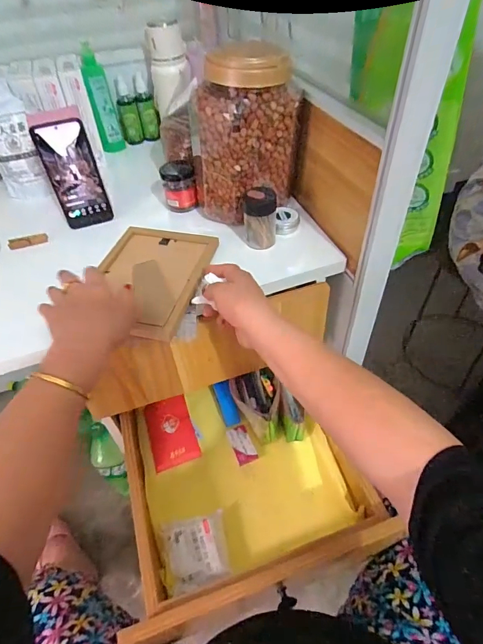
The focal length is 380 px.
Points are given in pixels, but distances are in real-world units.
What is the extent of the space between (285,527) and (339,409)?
38.0 centimetres

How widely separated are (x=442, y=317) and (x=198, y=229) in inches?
37.17

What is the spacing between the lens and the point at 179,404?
765mm

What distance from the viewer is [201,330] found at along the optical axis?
557 mm

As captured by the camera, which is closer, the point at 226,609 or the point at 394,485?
the point at 394,485

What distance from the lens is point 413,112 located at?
38.7cm

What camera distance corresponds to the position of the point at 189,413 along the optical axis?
74.6 cm

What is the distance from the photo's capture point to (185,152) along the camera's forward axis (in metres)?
0.70

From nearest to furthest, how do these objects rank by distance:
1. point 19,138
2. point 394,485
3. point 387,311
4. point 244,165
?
point 394,485
point 244,165
point 19,138
point 387,311

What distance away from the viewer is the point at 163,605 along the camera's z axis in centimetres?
47.5

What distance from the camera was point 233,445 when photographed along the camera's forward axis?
704mm

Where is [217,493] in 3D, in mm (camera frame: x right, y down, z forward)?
(-41, 295, 660)

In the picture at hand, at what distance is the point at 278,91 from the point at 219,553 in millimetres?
664

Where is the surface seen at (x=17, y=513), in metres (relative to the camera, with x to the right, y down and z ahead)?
(-0.182, 0.156, 0.312)

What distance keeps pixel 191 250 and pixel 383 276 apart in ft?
0.94

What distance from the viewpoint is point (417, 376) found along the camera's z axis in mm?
1429

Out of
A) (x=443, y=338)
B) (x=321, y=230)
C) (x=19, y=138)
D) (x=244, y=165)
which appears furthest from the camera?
(x=443, y=338)

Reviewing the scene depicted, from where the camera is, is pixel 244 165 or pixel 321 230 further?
pixel 321 230

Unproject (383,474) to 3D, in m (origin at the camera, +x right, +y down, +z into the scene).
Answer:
(0.116, 0.124, 0.314)

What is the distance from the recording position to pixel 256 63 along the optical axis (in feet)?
1.65

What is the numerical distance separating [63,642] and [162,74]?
0.99 metres

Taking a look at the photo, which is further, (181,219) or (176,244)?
(181,219)

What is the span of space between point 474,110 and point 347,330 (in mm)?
1331
